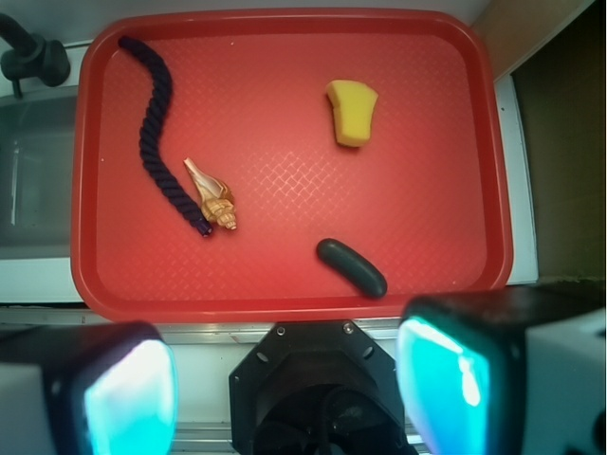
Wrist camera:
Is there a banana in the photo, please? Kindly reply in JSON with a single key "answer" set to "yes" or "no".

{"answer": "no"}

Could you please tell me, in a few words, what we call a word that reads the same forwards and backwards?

A palindrome

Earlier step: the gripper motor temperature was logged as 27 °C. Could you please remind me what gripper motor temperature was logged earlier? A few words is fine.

27 °C

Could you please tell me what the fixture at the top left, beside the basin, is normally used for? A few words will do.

Running water

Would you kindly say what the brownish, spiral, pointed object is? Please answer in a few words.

A seashell

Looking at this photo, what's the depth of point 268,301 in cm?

28.0 centimeters.

